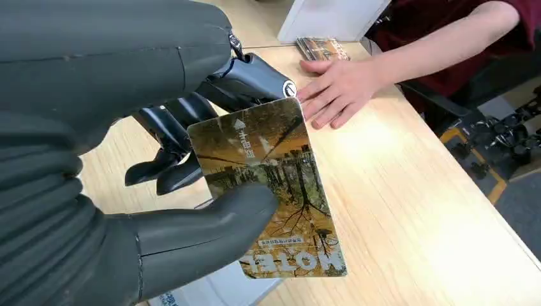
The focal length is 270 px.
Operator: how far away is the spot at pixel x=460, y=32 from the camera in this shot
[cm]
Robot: 42.6 cm
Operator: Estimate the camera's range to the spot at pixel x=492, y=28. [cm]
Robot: 43.4 cm
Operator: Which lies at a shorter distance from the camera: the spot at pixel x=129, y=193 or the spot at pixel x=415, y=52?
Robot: the spot at pixel x=129, y=193
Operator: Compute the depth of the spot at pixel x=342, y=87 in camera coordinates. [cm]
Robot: 39.5 cm
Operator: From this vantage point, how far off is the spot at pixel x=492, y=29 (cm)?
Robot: 43.4 cm
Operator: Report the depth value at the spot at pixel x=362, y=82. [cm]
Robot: 40.4 cm
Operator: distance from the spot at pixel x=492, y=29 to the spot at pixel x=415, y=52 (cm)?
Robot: 14.1 cm
